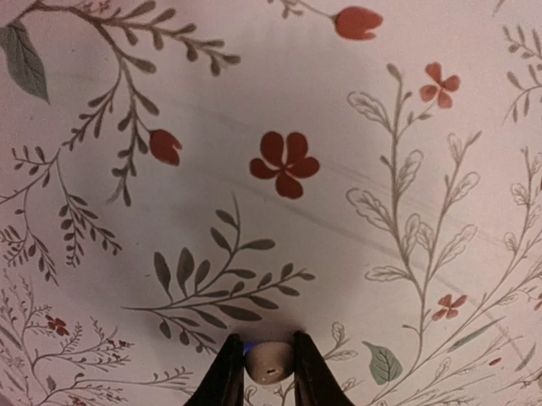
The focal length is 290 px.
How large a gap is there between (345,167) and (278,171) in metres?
0.017

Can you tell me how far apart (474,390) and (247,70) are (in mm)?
191

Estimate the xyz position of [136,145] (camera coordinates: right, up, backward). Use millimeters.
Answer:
(-35, 14, -71)

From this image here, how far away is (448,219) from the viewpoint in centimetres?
7.4

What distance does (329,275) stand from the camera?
0.269 feet

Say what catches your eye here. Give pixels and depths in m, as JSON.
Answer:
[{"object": "cream earbud", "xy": [269, 362], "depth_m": 0.086}]

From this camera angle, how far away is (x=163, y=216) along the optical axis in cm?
7.8

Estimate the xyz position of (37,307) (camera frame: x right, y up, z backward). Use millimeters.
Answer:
(-109, -51, -99)

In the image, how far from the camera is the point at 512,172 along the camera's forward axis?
0.067 metres

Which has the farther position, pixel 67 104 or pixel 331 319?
pixel 331 319

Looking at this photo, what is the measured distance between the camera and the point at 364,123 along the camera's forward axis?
66 millimetres

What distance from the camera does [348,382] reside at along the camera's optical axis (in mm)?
102

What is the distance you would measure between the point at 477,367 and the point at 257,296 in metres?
0.121

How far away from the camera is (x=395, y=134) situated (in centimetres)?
6.7

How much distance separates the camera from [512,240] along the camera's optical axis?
7.6cm

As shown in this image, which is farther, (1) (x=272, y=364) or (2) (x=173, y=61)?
(1) (x=272, y=364)
